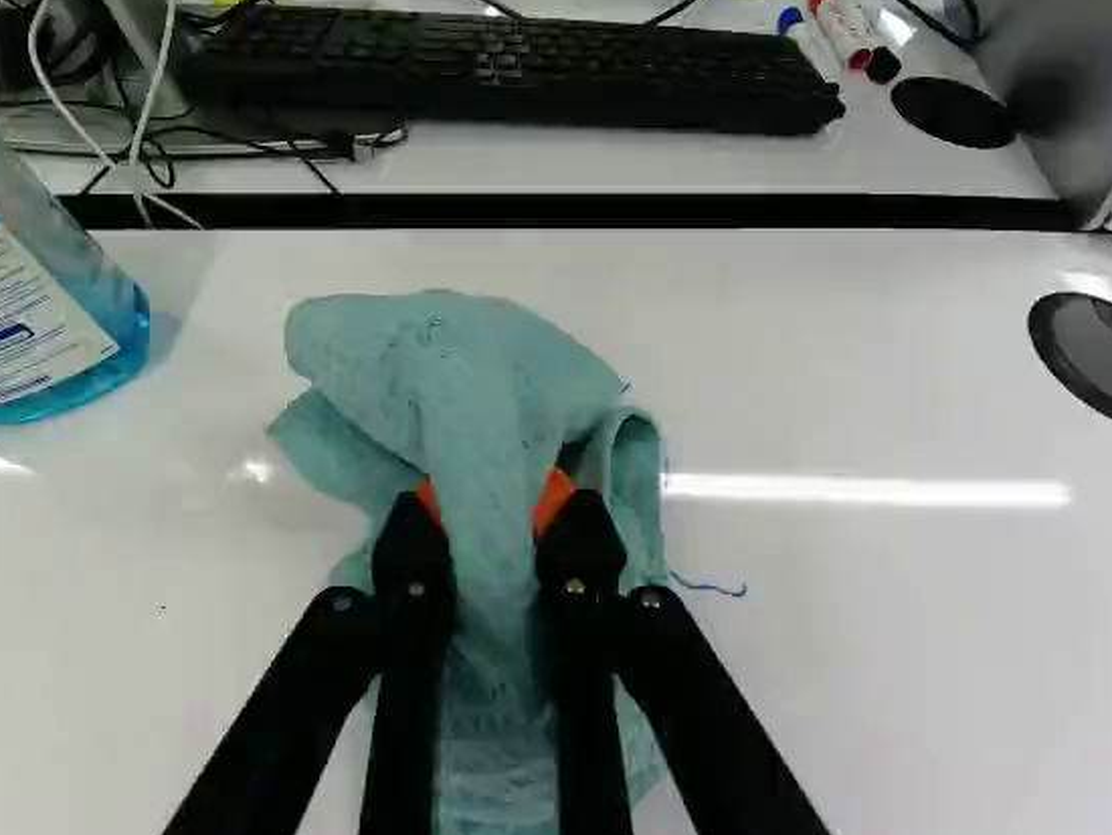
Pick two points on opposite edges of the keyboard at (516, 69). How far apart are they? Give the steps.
Physical size ≈ 44.8 cm
Opposite edges: (192, 53), (836, 86)
Apparent size = √((836 − 192)² + (86 − 53)²) = 645 px
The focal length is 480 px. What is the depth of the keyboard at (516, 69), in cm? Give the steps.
Depth = focal length × physical size ÷ apparent size = 480 × 44.8 ÷ 645 = 33.3 cm
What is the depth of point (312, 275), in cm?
28.5
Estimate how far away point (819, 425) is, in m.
0.235
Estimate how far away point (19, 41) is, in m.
0.330
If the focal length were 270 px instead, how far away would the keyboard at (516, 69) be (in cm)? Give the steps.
Depth = focal length × physical size ÷ apparent size = 270 × 44.8 ÷ 645 = 18.8 cm
